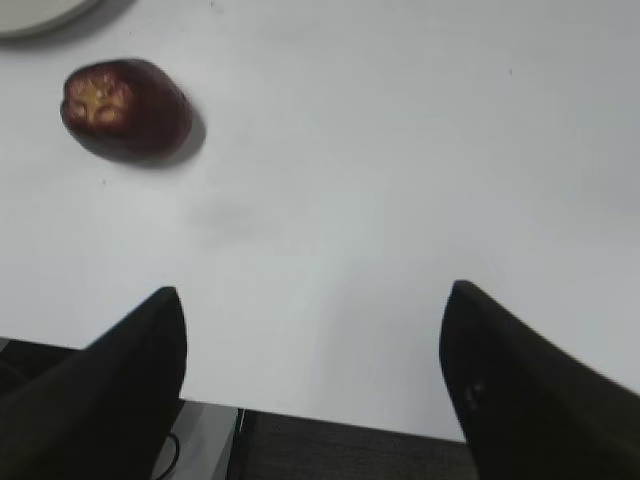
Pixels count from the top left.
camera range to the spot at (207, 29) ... 0.359 meters
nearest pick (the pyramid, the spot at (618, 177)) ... pyramid not found
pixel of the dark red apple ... (125, 109)
